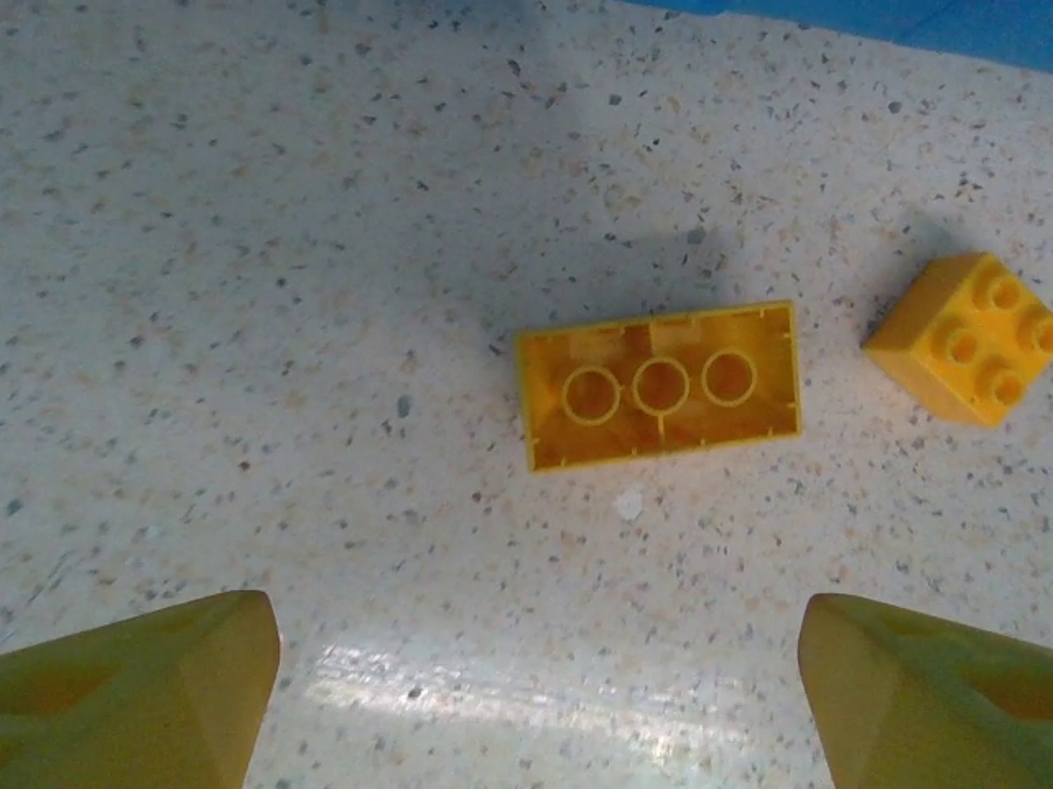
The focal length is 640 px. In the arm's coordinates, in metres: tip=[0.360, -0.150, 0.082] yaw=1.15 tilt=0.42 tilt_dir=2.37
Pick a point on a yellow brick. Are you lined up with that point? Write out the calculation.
Yellow brick: pixel (966, 341)
Where the gripper would land: (494, 504)
Gap right in the picture: about 0.111 m
Gap up in the picture: about 0.042 m
Picture right, in the arm's axes = (cos(yaw), sin(yaw)) = (cos(1.15), sin(1.15)) = (0.408, 0.913)
Picture up, in the arm's axes = (-sin(yaw), cos(yaw)) = (-0.913, 0.408)
Move = gap right * picture right + gap up * picture up = 0.111 * (0.408, 0.913) + 0.042 * (-0.913, 0.408) = (0.007, 0.118) m
Goal = tip + move = (0.360, -0.150) + (0.007, 0.118) = (0.367, -0.032) m
Distance to move = sqrt(0.007^2 + 0.118^2) = 0.118 m
Lined up (within 0.02 m)? 0.118 >= 0.02, so no
